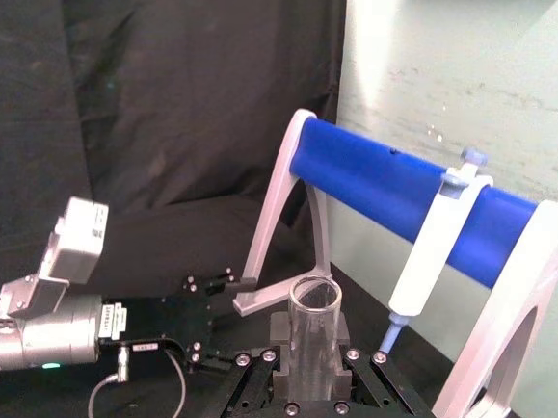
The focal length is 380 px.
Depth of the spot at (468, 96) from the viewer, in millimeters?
694 millimeters.
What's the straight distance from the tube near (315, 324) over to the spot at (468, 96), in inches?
27.7 inches.
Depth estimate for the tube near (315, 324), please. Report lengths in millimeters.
129 millimeters.
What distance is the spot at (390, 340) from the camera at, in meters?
0.334 meters.
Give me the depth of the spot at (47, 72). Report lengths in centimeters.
57.5 centimeters.
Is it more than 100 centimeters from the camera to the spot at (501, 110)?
No.
